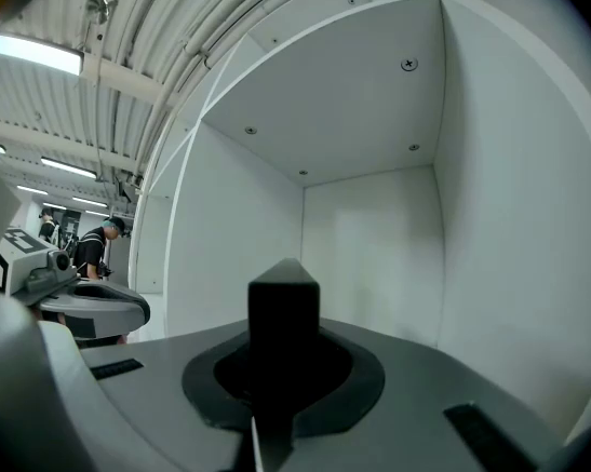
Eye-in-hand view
* **distance camera to the point at (x=168, y=188):** 14 inches
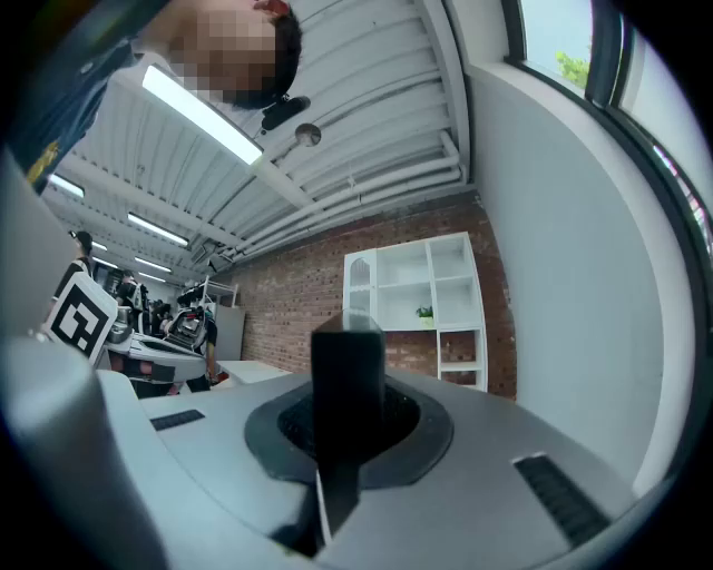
* **distance camera to the point at (x=505, y=328):** 39 inches
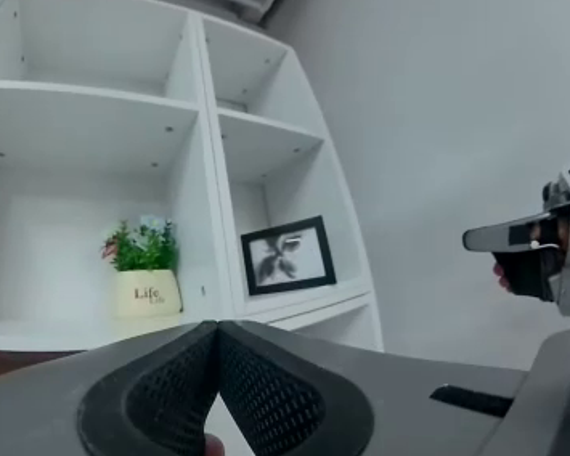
* **distance camera to the point at (x=121, y=304):** 12 inches
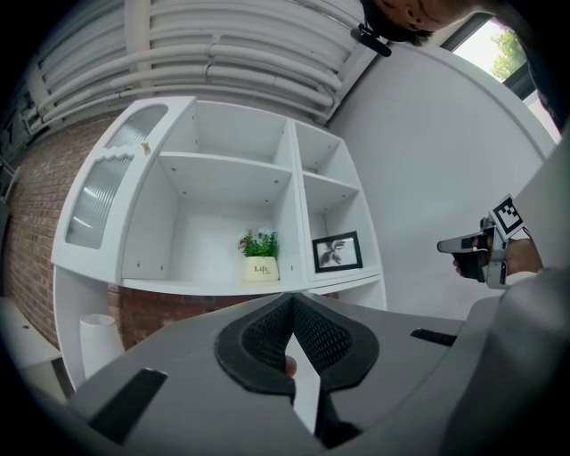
* **distance camera to the point at (x=220, y=181):** 15 inches
